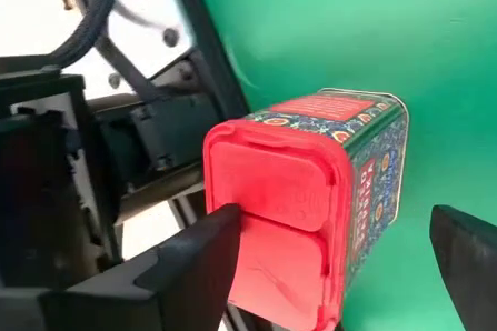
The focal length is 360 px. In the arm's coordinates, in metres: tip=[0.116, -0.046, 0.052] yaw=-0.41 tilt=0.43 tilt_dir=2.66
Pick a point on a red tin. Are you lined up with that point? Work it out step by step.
Red tin: pixel (307, 203)
Going straight down, the gripper lands at: (326, 220)
Offset right in the picture ≈ -0.002 m
Offset up in the picture ≈ 0.009 m
Picture right, in the arm's axes = (cos(yaw), sin(yaw)) = (cos(-0.41), sin(-0.41)) = (0.917, -0.399)
Picture up, in the arm's axes = (-sin(yaw), cos(yaw)) = (0.399, 0.917)
Move = offset right × picture right + offset up × picture up = -0.002 × (0.917, -0.399) + 0.009 × (0.399, 0.917) = (0.002, 0.009) m
Goal = tip + move = (0.116, -0.046) + (0.002, 0.009) = (0.118, -0.037) m
Length of the move = √(0.002² + 0.009²) = 0.009 m
Lined up (within 0.02 m)? 0.009 < 0.02, so yes
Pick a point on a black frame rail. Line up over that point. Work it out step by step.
Black frame rail: pixel (196, 20)
Going straight down, the gripper lands at: (326, 220)
Offset right in the picture ≈ -0.093 m
Offset up in the picture ≈ 0.062 m
Picture right, in the arm's axes = (cos(yaw), sin(yaw)) = (cos(-0.41), sin(-0.41)) = (0.917, -0.399)
Picture up, in the arm's axes = (-sin(yaw), cos(yaw)) = (0.399, 0.917)
Move = offset right × picture right + offset up × picture up = -0.093 × (0.917, -0.399) + 0.062 × (0.399, 0.917) = (-0.061, 0.094) m
Goal = tip + move = (0.116, -0.046) + (-0.061, 0.094) = (0.055, 0.048) m
Length of the move = √((-0.061)² + 0.094²) = 0.112 m
Lined up before moving (within 0.02 m)? 0.112 ≥ 0.02, so no
